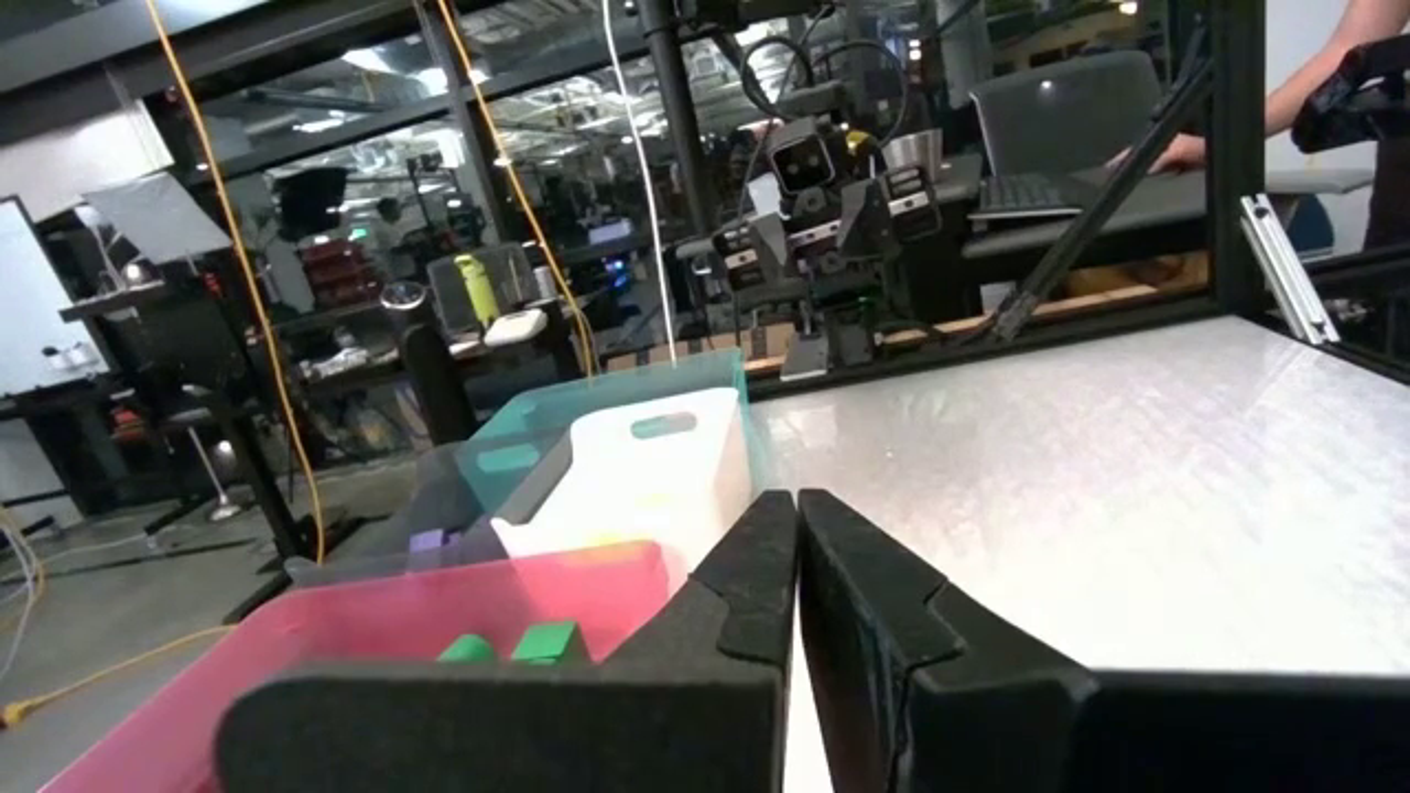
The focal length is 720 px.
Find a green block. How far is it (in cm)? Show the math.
Location: (551, 646)
Endpoints: (518, 646), (581, 641)
Apparent size = √((581 - 518)² + (646 - 641)²) = 63 px
Physical size ≈ 3.4 cm
Depth = focal length × physical size / apparent size = 720 × 3.4 / 63 = 38.9 cm
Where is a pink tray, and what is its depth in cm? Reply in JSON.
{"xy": [393, 617], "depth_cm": 42.0}
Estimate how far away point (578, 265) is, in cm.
341.8
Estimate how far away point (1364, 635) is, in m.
0.298
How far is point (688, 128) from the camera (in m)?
1.102
